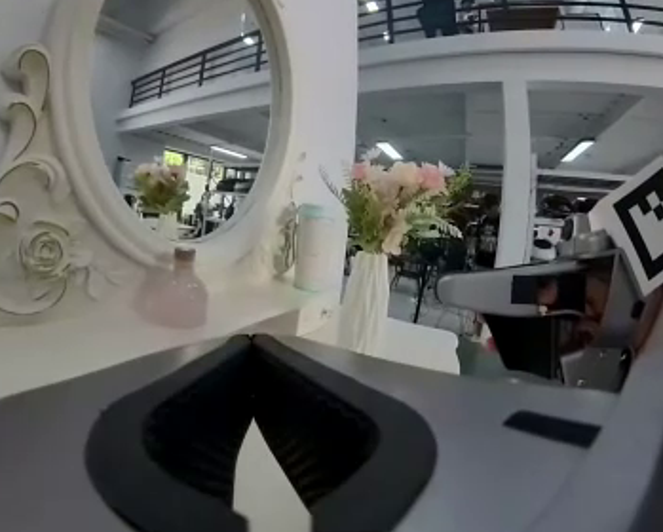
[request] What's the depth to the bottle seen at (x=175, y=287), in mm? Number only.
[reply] 351
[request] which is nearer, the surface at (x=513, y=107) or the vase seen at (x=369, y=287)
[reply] vase seen at (x=369, y=287)
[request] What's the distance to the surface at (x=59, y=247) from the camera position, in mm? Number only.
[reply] 232
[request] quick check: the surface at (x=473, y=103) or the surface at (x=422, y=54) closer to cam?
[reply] surface at (x=422, y=54)
